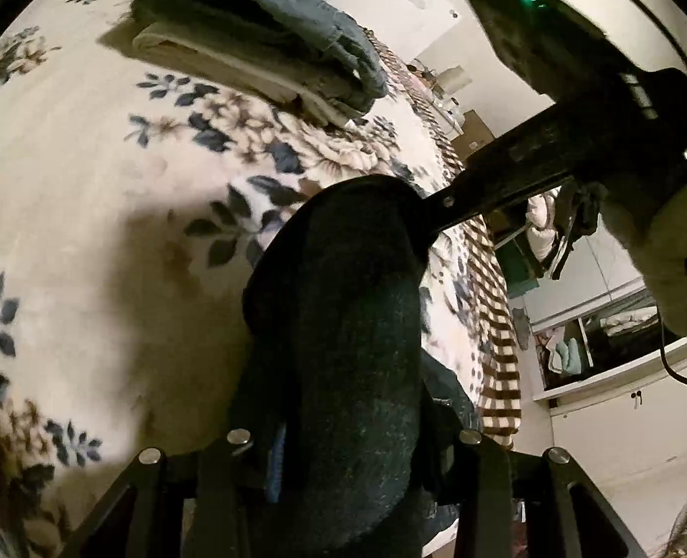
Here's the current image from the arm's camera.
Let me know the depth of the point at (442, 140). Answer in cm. 66.8 cm
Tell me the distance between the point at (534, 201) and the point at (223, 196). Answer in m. 1.594 m
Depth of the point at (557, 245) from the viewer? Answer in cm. 139.9 cm
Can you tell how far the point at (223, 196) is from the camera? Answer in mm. 209 mm
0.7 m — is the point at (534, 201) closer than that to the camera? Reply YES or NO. NO
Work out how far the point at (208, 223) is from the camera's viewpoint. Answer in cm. 19.5 cm
